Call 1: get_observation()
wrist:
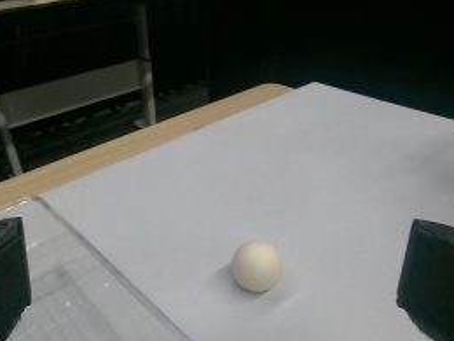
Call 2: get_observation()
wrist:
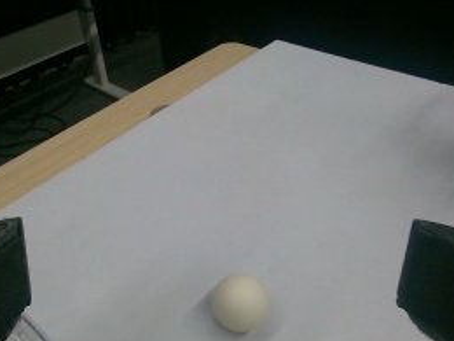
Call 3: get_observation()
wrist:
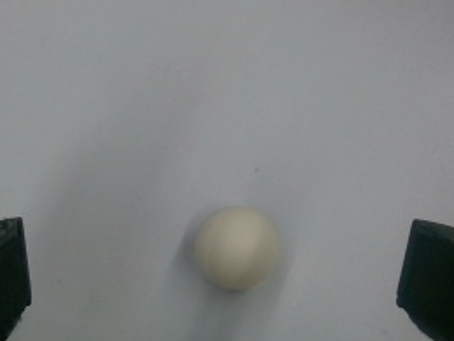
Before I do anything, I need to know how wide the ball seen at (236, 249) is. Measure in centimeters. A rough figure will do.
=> 4 centimetres.
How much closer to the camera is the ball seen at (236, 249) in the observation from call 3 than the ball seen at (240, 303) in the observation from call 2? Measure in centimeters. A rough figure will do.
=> 8 centimetres.
